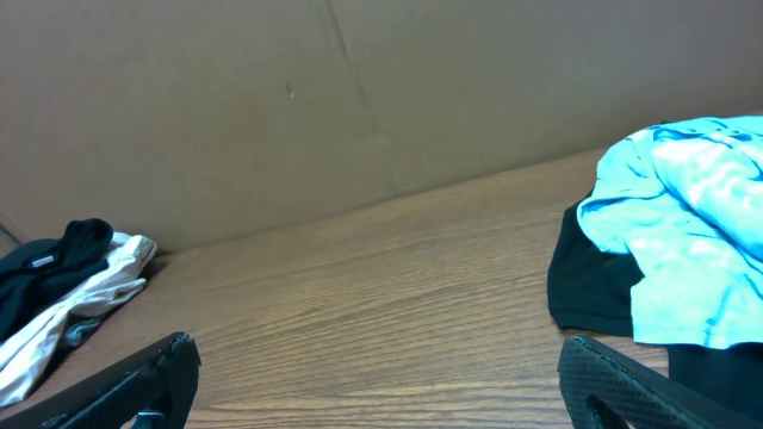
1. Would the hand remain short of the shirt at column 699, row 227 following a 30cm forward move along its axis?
No.
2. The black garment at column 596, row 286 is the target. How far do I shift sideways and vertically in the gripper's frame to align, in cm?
Right 18.6cm / down 12.3cm.
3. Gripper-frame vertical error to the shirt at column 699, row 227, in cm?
Down 7.5cm.
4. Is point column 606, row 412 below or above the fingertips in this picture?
Below.
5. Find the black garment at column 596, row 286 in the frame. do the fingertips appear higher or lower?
Lower.
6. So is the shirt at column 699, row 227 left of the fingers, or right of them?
Right.
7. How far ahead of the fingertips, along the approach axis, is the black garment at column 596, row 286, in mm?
203mm.
